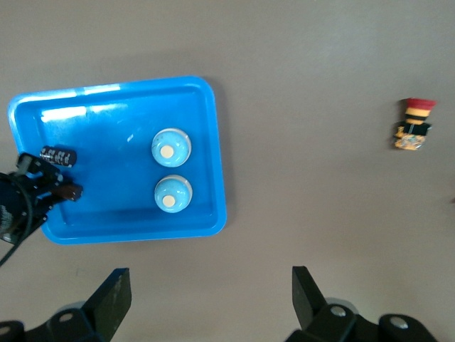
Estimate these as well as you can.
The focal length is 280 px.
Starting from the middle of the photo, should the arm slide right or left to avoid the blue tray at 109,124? right
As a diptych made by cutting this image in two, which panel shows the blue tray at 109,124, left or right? left
